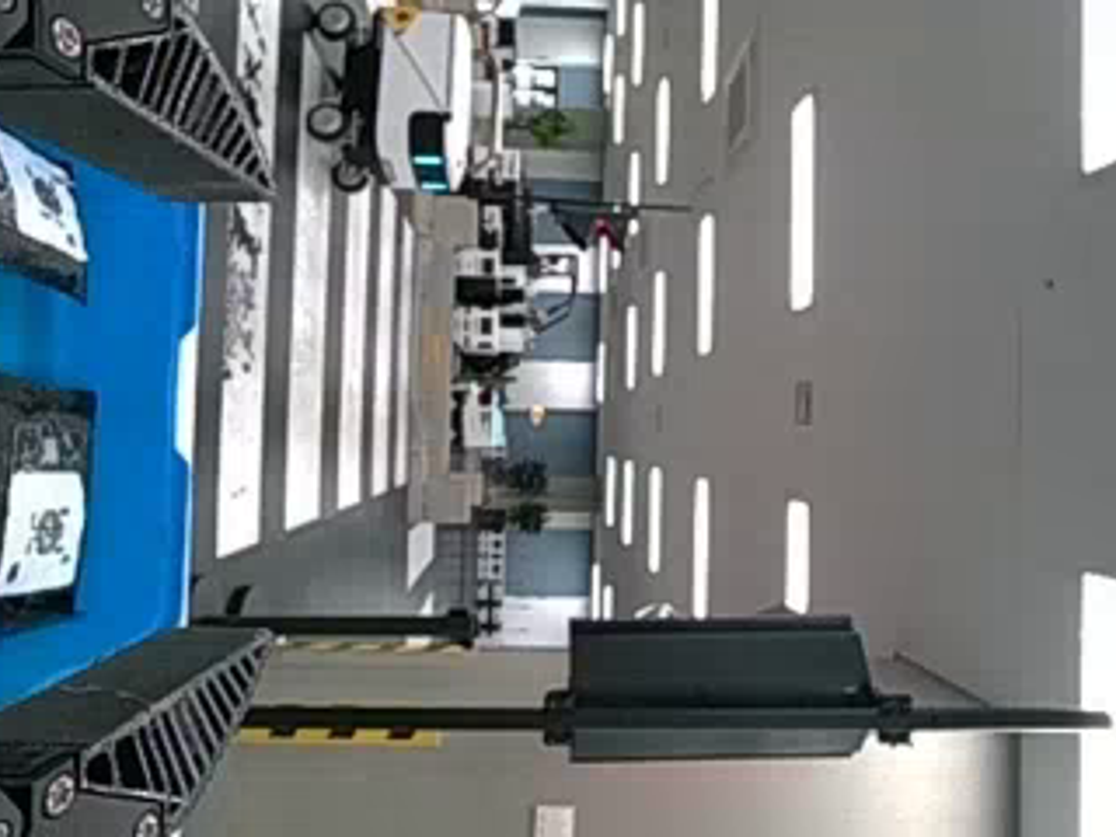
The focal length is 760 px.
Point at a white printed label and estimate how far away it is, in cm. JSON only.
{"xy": [40, 528], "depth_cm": 40.8}
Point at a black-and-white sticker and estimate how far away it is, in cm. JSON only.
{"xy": [47, 217], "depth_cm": 38.7}
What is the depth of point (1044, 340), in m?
2.418
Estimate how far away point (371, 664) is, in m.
2.978
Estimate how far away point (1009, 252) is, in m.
2.628
